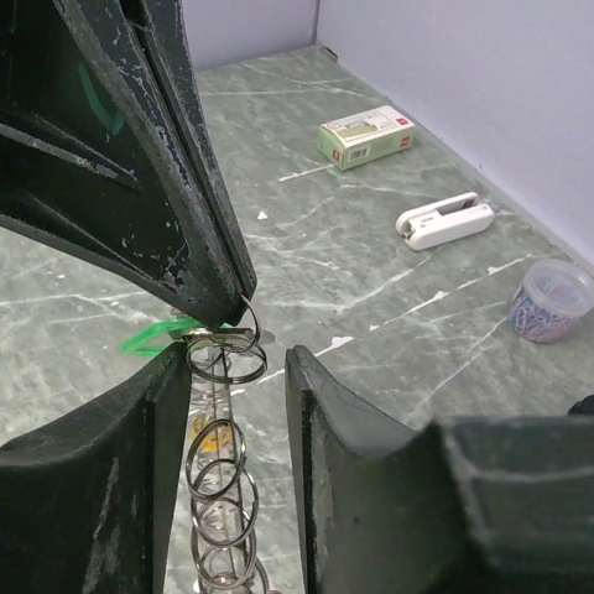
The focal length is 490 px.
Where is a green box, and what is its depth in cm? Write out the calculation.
Location: (359, 139)
Edges: (321, 151), (411, 124)
Span in pixels = √((411 − 321)² + (151 − 124)²) = 94 px
Real span ≈ 11.7 cm
Distance from the camera = focal length × real span / span in pixels = 490 × 11.7 / 94 = 61.0 cm
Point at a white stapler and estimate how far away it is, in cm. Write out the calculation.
Location: (449, 219)
Edges: (400, 234), (489, 207)
Span in pixels = √((489 − 400)² + (234 − 207)²) = 93 px
Real span ≈ 10.2 cm
Distance from the camera = focal length × real span / span in pixels = 490 × 10.2 / 93 = 53.7 cm
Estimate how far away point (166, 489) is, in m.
0.114
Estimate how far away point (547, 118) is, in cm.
52.6
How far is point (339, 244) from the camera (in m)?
0.523
